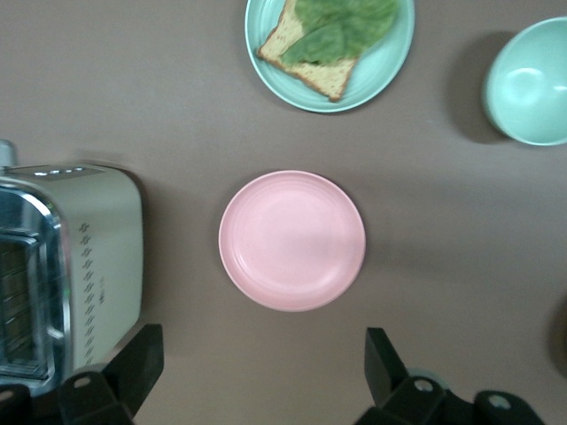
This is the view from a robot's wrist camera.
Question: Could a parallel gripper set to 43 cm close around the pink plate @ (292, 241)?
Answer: Yes.

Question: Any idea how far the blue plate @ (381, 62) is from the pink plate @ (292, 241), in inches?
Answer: My estimate is 10.2 in.

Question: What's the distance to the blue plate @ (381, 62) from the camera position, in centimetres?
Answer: About 42.3 cm.

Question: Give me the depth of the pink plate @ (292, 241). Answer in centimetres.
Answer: Roughly 48.7 cm.

